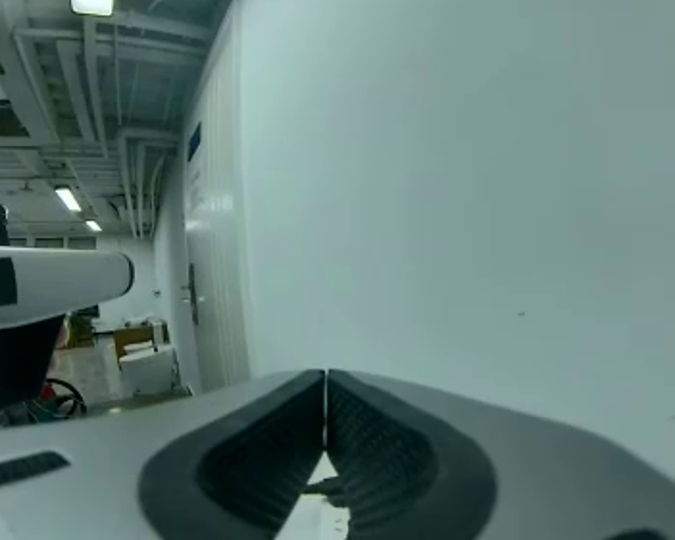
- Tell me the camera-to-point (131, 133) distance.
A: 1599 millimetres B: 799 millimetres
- A: 1599 millimetres
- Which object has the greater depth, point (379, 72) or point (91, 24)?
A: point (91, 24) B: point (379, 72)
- A: point (91, 24)
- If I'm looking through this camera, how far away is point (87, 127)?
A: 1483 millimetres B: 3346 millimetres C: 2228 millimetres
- A: 1483 millimetres
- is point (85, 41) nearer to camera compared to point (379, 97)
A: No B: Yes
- A: No
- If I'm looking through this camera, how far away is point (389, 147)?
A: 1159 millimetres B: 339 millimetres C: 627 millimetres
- B: 339 millimetres
